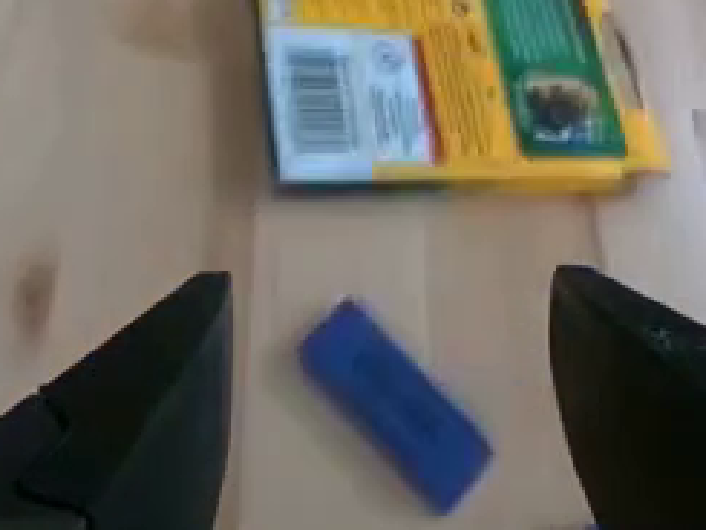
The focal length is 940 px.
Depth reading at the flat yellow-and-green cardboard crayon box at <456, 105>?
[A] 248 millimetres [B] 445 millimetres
[A] 248 millimetres
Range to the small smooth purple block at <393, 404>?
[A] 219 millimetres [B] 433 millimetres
[A] 219 millimetres
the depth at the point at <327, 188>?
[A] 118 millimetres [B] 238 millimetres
[B] 238 millimetres
